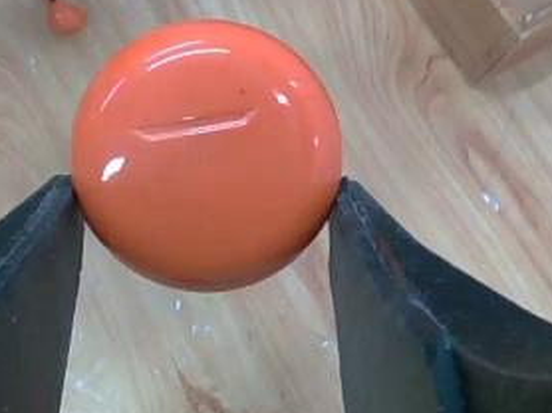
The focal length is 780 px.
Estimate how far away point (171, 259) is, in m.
0.134
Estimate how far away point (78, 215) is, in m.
0.135
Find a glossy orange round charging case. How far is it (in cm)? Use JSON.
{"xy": [209, 141], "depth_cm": 13.2}
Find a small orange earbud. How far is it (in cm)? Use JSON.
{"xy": [68, 18], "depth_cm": 32.7}
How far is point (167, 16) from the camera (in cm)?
34.7
